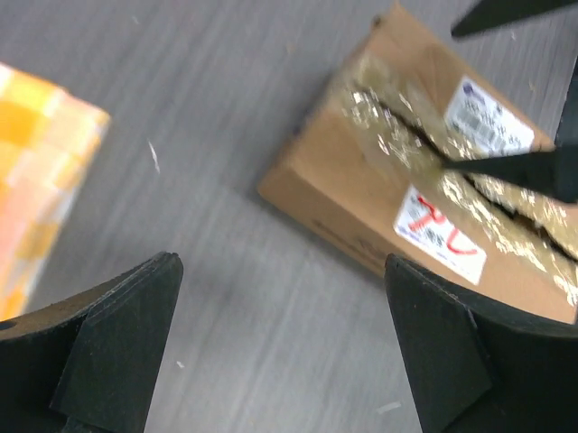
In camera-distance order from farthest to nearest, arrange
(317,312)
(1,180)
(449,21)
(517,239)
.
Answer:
(449,21) > (317,312) > (517,239) > (1,180)

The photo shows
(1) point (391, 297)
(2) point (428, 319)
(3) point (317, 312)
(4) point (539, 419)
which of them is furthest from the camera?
(3) point (317, 312)

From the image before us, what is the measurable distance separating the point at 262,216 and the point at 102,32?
0.190m

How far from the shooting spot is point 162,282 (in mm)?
128

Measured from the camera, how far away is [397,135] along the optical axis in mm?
233

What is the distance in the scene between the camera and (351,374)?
0.306 m

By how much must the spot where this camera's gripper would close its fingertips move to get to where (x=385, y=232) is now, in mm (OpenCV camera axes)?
(64, -9, 76)

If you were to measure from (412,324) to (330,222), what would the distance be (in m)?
0.140

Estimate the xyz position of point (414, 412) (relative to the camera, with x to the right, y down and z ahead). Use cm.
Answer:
(11.3, 17.7, 32.0)

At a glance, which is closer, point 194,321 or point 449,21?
point 194,321

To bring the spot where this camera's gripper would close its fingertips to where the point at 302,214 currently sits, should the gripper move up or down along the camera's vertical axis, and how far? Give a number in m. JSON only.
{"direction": "up", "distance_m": 0.021}

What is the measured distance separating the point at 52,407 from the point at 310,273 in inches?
9.58

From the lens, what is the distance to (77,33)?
0.267m

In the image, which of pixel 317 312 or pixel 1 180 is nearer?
pixel 1 180

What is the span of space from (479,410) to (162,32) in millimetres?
320

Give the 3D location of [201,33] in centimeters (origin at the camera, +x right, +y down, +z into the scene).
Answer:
(-7.4, -15.5, 29.6)

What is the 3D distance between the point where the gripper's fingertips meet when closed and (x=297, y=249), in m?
0.153

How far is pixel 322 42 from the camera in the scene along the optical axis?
1.080ft

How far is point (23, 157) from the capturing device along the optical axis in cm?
23.1

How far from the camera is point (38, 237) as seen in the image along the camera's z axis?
236mm

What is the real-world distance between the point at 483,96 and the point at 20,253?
1.111 feet

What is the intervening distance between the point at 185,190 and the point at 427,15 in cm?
31.2

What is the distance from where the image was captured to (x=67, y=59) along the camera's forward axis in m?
0.263

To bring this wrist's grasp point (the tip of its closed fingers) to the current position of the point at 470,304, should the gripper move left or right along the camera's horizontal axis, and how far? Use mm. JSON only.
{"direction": "right", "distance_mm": 49}

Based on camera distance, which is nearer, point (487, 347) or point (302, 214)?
point (487, 347)

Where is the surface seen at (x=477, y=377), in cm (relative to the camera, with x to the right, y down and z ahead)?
(4.2, 3.6, 7.9)

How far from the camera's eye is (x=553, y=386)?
2.28 inches
